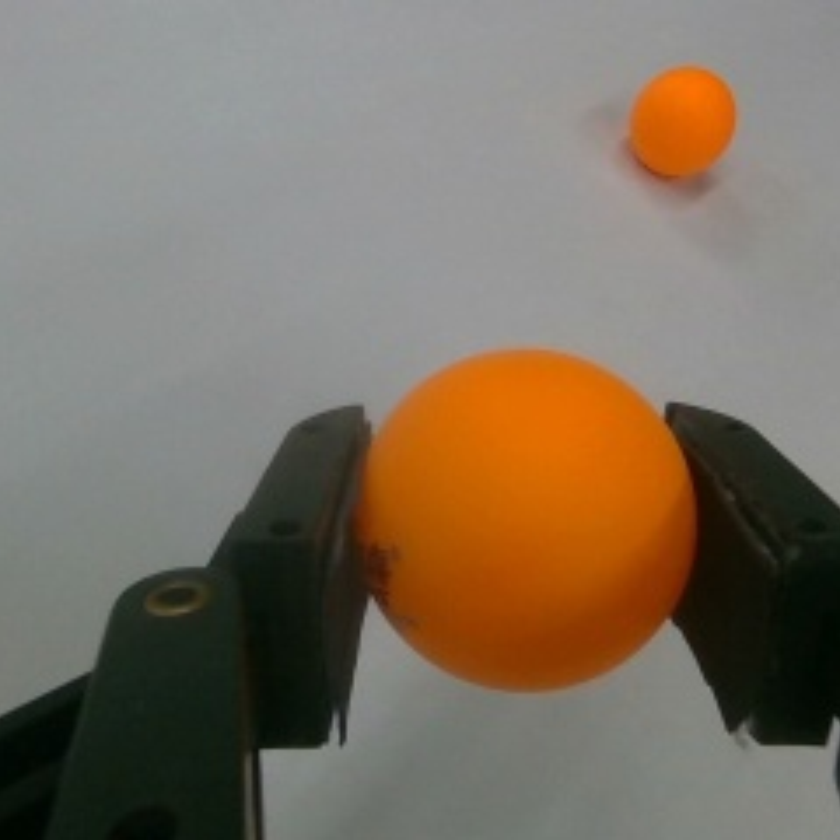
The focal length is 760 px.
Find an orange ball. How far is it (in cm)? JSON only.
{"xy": [684, 99], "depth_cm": 28.0}
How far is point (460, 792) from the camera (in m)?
0.174
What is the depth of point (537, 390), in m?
0.069
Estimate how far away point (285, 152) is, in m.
0.263
